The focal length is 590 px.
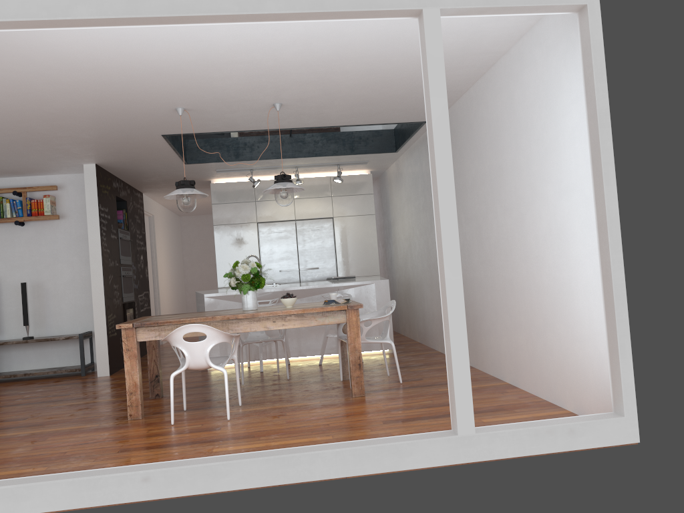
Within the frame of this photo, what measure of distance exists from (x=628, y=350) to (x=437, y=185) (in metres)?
1.33

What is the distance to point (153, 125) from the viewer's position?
18.3 feet

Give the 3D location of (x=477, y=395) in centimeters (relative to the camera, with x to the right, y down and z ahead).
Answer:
(101, 104, 444)

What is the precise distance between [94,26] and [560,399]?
3.49 meters

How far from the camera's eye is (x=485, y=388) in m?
4.65

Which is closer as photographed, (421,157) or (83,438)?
(83,438)

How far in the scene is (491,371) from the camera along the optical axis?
5.16 meters

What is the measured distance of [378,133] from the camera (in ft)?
25.2

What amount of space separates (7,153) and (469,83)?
474cm

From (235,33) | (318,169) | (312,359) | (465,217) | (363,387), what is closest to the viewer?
(235,33)

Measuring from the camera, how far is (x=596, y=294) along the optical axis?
3355 mm

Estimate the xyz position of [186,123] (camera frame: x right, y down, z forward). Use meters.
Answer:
(-1.47, -1.25, 5.58)

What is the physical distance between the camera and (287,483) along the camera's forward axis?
285 centimetres

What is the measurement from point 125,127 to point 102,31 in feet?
7.15

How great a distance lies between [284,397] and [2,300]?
4.53 meters

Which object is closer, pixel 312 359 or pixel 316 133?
pixel 312 359

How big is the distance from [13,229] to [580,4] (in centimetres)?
696

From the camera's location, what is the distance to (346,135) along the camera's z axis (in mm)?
7648

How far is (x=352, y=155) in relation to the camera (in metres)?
7.72

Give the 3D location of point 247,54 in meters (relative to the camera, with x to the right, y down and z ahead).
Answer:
(-0.64, -1.36, 3.98)

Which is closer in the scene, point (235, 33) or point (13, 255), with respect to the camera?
point (235, 33)

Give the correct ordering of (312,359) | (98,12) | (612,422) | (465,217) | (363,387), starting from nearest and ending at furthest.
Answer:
(98,12)
(612,422)
(363,387)
(465,217)
(312,359)

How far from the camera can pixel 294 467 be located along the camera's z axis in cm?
286
